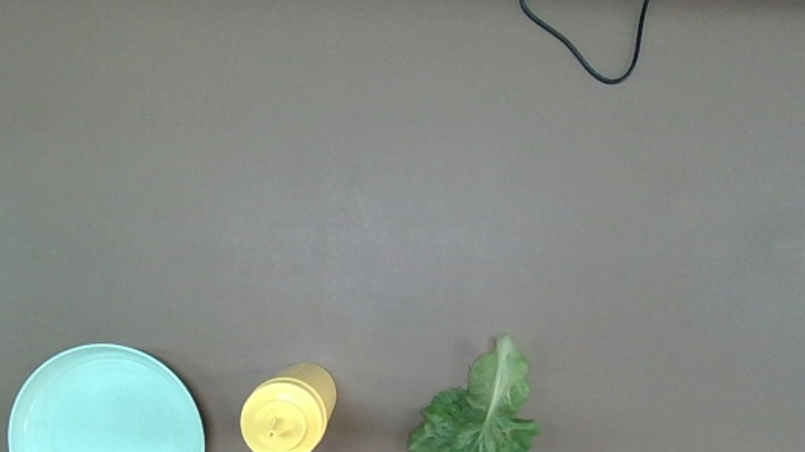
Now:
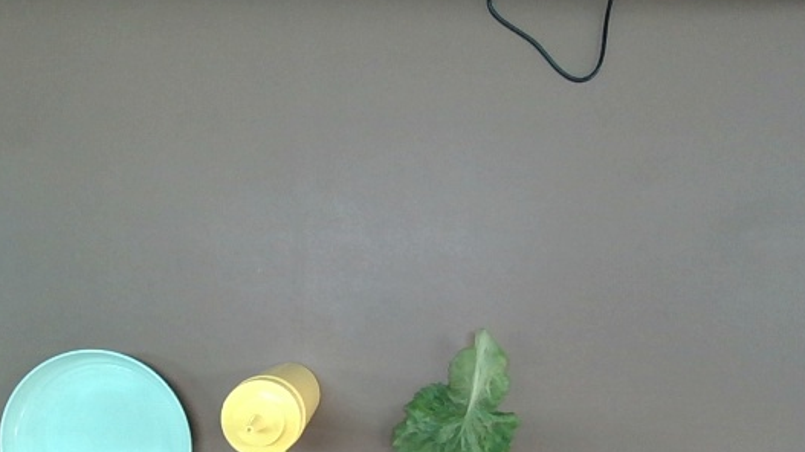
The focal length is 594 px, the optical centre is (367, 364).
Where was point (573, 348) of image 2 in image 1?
[595, 356]
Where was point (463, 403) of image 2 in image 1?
[482, 409]
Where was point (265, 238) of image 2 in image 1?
[284, 235]
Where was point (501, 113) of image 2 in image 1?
[530, 114]
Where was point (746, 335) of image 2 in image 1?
[771, 347]
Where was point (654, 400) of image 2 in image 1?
[676, 411]
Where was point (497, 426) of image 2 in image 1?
[515, 433]
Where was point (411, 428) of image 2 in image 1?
[429, 433]
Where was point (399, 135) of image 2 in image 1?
[425, 133]
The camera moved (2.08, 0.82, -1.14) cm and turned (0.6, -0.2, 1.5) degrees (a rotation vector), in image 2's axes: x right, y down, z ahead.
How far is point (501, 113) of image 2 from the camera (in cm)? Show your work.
Same point in image 1: (530, 114)
Lens distortion: small
Corrected for the turn = (530, 114) rotated by (-0.6, 0.2, -1.5) degrees = (525, 117)
Disparity in x = 525 - 501 = 24 px
Pixels from centre = 525 - 367 = 158 px
Depth = (focal length · move right - pixels from centre · move ahead) / disparity = (594 · 2.08 - 158 · (-1.14)) / 24 = (1235.52 - (-180.12)) / 24 = 1415.64 / 24 = 59.0 cm
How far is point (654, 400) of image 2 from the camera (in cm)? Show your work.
Same point in image 1: (676, 411)
Lens distortion: small
Corrected for the turn = (676, 411) rotated by (-0.6, 0.2, -1.5) degrees = (680, 409)
Disparity in x = 680 - 654 = 26 px
Pixels from centre = 680 - 367 = 313 px
Depth = (focal length · move right - pixels from centre · move ahead) / disparity = (594 · 2.08 - 313 · (-1.14)) / 26 = (1235.52 - (-356.82)) / 26 = 1592.34 / 26 = 61.2 cm
